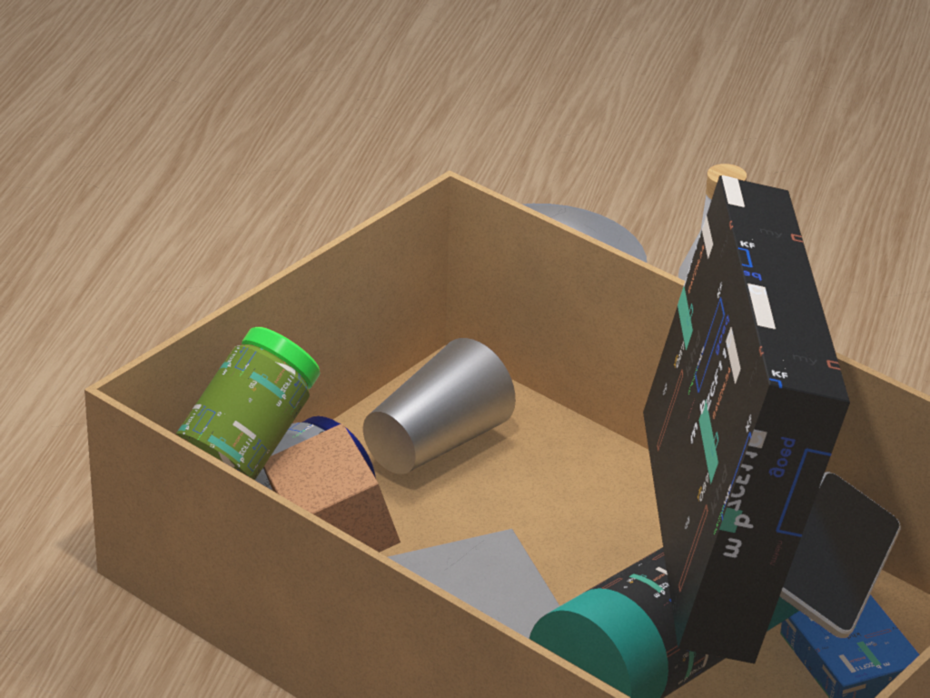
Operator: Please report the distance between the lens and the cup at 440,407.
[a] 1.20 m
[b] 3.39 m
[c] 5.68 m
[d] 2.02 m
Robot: [d] 2.02 m
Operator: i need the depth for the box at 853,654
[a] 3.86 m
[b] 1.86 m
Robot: [b] 1.86 m
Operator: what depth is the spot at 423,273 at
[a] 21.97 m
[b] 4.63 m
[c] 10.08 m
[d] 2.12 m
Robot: [d] 2.12 m
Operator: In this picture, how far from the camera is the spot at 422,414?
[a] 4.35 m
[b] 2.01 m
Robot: [b] 2.01 m
